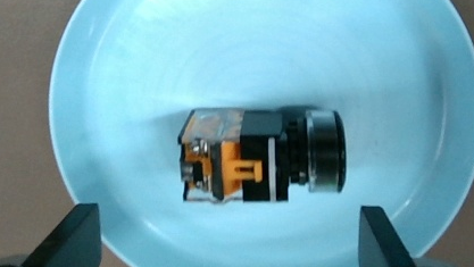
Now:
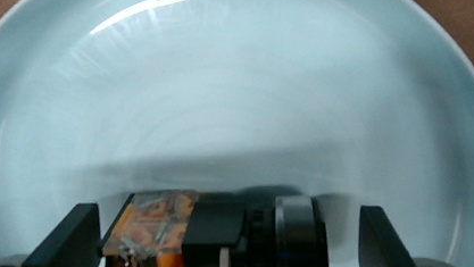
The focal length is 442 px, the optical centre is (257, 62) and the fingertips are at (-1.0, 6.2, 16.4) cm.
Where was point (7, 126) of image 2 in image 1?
[98, 55]
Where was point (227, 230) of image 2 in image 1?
[272, 126]
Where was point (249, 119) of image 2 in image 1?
[285, 53]
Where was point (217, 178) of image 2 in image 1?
[259, 98]
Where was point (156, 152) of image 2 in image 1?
[212, 77]
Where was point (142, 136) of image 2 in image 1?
[202, 65]
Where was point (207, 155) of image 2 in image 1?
[252, 79]
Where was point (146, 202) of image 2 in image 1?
[204, 115]
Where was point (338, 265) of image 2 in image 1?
[351, 165]
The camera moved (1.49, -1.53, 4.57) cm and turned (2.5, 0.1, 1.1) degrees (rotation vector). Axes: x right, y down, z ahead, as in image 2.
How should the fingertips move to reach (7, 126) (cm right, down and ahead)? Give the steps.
Same point in image 1: (98, 55)
Lens distortion: small
Without the rotation = (98, 55) rotated by (-2.5, -0.1, -1.1) degrees = (97, 77)
Disparity in x = 97 − 7 = 90 px
Pixels from centre = 97 − 257 = -160 px
Depth = (focal length × move right − pixels from centre × move ahead) / disparity = (442 × 1.49 − (-160) × 4.57) / 90 = (658.58 − (-731.2)) / 90 = 1389.78 / 90 = 15.4 cm
Right of the camera = (x − centre x) × depth / focal length = (7 − 257) × 15.4 / 442 = -8.7 cm
Down from the camera = (y − centre y) × depth / focal length = (126 − 62) × 15.4 / 442 = 2.2 cm
From the fingertips = (right, down, depth) − fingertips = (-8.7, 2.2, 15.4) − (-1.0, 6.2, 16.4) = (-7.7, -4.0, -1.0) cm
Is that point where the fingertips would close? no
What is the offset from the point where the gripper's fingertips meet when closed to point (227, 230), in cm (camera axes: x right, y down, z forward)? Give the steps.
Same point in image 1: (272, 126)
Lens distortion: small
Without the rotation = (272, 126) rotated by (-2.5, -0.1, -1.1) degrees = (273, 146)
Disparity in y = 146 − 230 = -84 px
Pixels from centre = 146 − 62 = 84 px
Depth = (focal length × move down − pixels from centre × move ahead) / disparity = (442 × (-1.53) − 84 × 4.57) / (-84) = (-676.26 − 383.88) / (-84) = -1060.14 / (-84) = 12.6 cm
Right of the camera = (x − centre x) × depth / focal length = (227 − 257) × 12.6 / 442 = -0.9 cm
Down from the camera = (y − centre y) × depth / focal length = (230 − 62) × 12.6 / 442 = 4.8 cm
From the fingertips = (right, down, depth) − fingertips = (-0.9, 4.8, 12.6) − (-1.0, 6.2, 16.4) = (0.1, -1.4, -3.8) cm
Is that point where the fingertips would close? maybe
